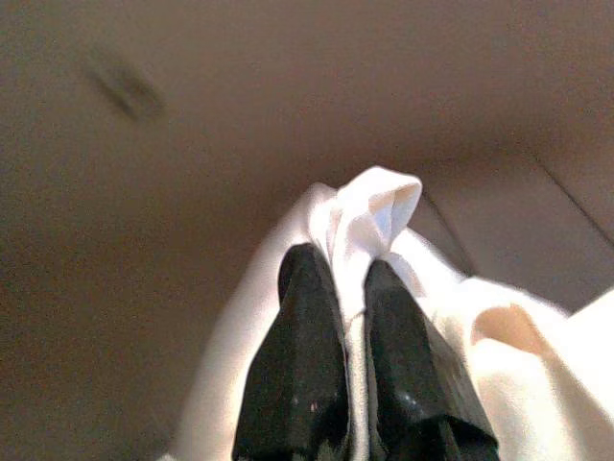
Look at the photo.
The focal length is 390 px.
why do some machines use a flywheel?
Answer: It stores rotational energy and helps keep the speed steady.
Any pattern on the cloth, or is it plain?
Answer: It looks plain white, with folds but no visible print.
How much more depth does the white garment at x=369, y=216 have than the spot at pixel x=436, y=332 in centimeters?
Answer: 2 cm more distance.
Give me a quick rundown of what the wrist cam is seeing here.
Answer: A black two-fingered gripper is pinching a piece of white cloth, with part of it bunched up above the fingertips. More of the cloth spreads out behind the gripper and off to the right. The background is a blurry brownish surface with a few dark lines.
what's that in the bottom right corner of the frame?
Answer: White fabric
